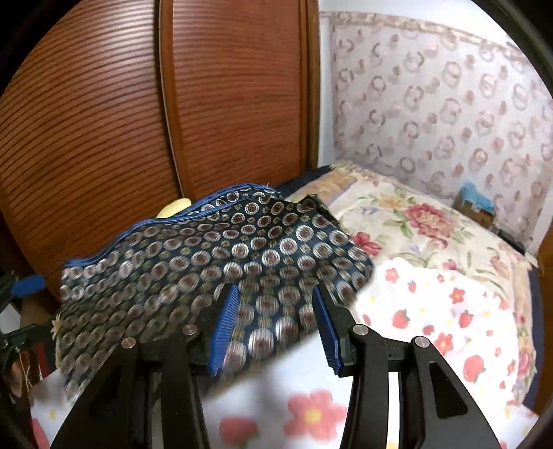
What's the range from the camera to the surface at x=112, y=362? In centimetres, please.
5.0
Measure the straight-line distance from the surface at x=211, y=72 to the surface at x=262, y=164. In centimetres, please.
52.7
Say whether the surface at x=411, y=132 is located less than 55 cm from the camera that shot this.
No.
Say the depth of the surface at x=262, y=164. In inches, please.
40.9
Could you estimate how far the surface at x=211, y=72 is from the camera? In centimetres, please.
61.1
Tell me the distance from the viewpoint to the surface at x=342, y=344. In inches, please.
2.8
